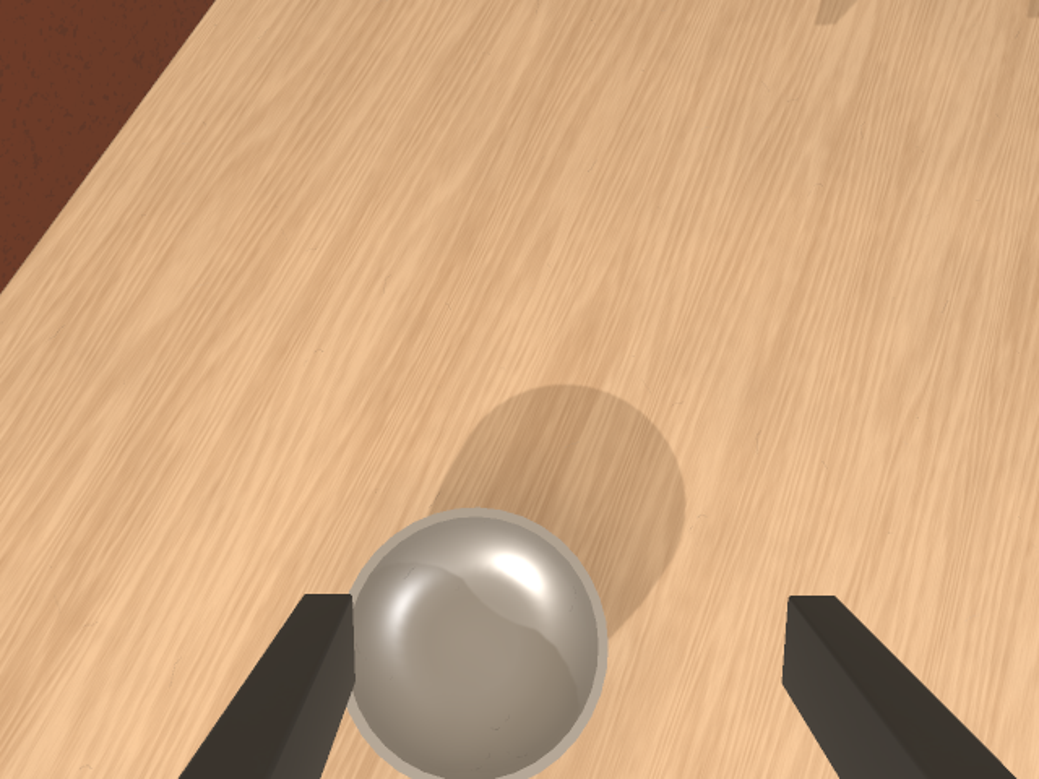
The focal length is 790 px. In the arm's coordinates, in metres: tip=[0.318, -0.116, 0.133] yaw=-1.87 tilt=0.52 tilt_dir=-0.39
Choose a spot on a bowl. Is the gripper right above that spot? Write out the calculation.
Bowl: pixel (474, 648)
Going straight down, the gripper lands at: (520, 648)
Offset right in the image: about -0.016 m
Offset up in the image: about 0.000 m
Image right, in the arm's axes = (cos(yaw), sin(yaw)) = (cos(-1.87), sin(-1.87)) = (-0.295, -0.956)
Image up, in the arm's axes = (-sin(yaw), cos(yaw)) = (0.956, -0.295)
Move = offset right * image right + offset up * image up = -0.016 * (-0.295, -0.956) + 0.000 * (0.956, -0.295) = (0.005, 0.015) m
Goal = tip + move = (0.318, -0.116) + (0.005, 0.015) = (0.323, -0.101) m
Distance to move = sqrt(0.005^2 + 0.015^2) = 0.016 m
Lined up (within 0.02 m)? 0.016 < 0.02, so yes
